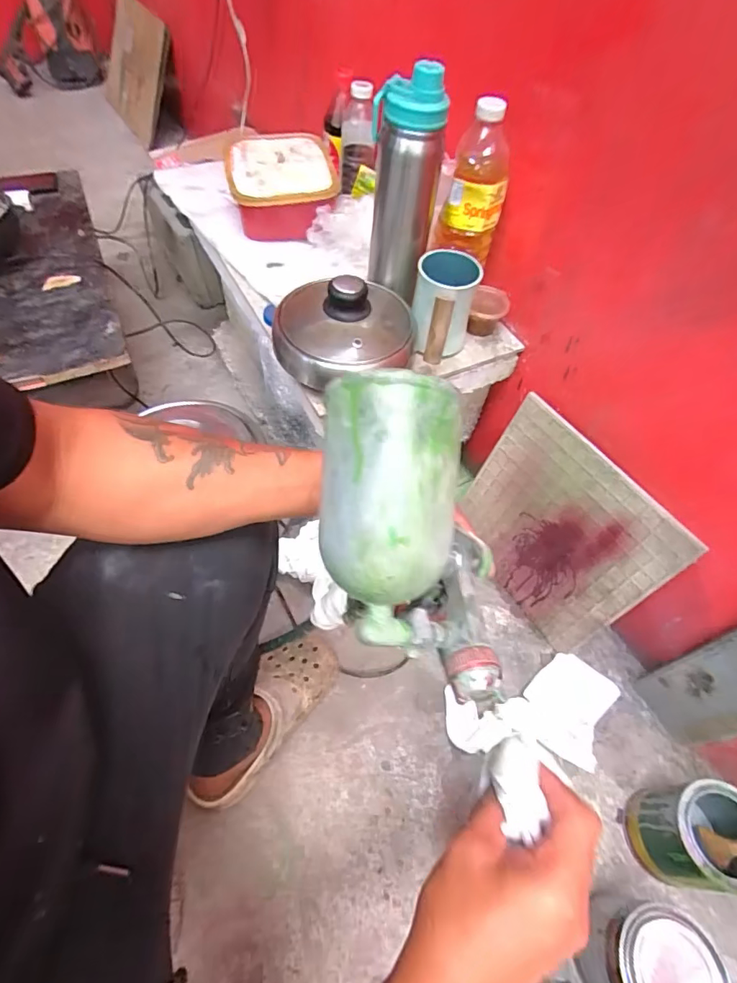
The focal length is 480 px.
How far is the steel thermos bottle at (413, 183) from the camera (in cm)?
58.5
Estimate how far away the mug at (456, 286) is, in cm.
63.5
